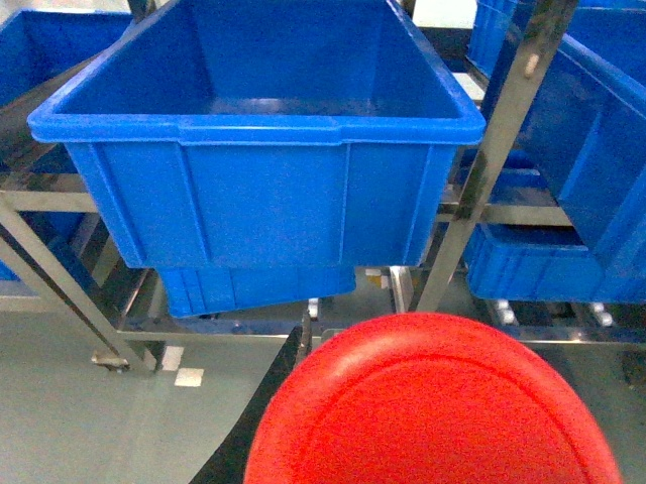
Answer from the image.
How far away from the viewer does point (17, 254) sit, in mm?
670 mm
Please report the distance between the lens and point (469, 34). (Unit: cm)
104.9 cm
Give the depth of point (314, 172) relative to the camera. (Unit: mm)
341 mm
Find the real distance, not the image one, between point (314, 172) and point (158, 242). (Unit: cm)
17.5 cm
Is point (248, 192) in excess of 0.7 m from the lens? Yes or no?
No
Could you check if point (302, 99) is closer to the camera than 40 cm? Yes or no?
No
